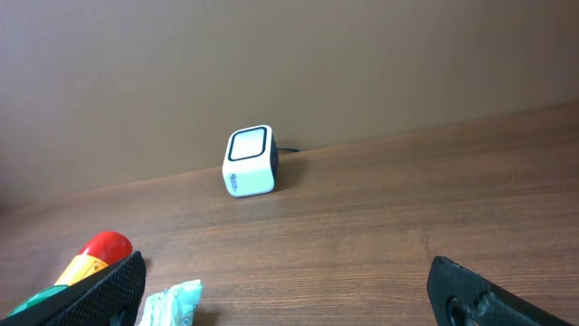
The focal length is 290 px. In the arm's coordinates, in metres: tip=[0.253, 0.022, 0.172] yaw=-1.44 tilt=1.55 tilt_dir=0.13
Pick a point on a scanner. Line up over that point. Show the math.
Scanner: at (249, 163)
Where the gripper would land: below the image
Offset right in the image ≈ -0.101 m
Offset up in the image ≈ 0.381 m
Image right, in the arm's axes = (cos(yaw), sin(yaw)) = (cos(-1.44), sin(-1.44)) = (0.130, -0.991)
Image up, in the arm's axes = (-sin(yaw), cos(yaw)) = (0.991, 0.130)
Move = offset right · image right + offset up · image up = -0.101 · (0.130, -0.991) + 0.381 · (0.991, 0.130) = (0.364, 0.150) m
Target = tip + move = (0.253, 0.022) + (0.364, 0.150) = (0.617, 0.172) m
Distance to move = √(0.364² + 0.150²) = 0.394 m
Lined up before moving (within 0.02 m)? 0.394 ≥ 0.02, so no
